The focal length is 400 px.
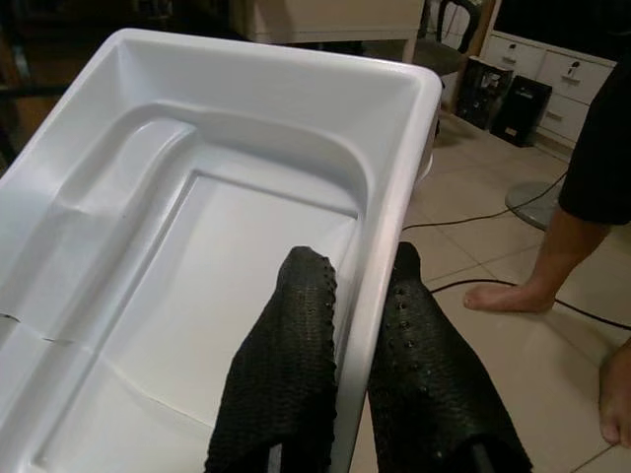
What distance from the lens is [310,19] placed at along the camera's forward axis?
1.127 metres

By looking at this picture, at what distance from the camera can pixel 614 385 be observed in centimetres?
89.9

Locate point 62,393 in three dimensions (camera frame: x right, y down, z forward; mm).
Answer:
(-80, 51, 126)

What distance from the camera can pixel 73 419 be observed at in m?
0.124

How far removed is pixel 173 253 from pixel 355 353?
0.092 metres

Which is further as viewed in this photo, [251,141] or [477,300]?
[477,300]

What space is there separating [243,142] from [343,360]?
95mm

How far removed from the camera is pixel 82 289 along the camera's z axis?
130mm

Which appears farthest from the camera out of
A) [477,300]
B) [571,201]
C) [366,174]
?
[477,300]

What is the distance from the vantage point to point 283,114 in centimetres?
12.7

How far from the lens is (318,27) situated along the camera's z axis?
115.1 cm

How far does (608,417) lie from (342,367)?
1.101 m

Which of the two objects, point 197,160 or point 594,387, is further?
point 594,387

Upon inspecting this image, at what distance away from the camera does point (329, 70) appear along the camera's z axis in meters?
0.115

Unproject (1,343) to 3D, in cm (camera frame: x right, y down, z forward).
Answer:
(-9.5, 3.3, 12.0)

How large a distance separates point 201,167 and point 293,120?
4.3cm

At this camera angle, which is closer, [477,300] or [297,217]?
[297,217]

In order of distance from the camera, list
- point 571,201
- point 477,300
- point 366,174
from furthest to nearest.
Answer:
1. point 477,300
2. point 571,201
3. point 366,174

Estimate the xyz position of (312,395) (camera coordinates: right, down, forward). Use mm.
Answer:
(-1, 23, 57)

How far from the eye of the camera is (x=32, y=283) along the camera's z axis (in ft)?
0.410

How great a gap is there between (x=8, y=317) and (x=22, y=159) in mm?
49

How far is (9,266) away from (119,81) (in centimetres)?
7.0

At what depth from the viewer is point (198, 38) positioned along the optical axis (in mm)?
132
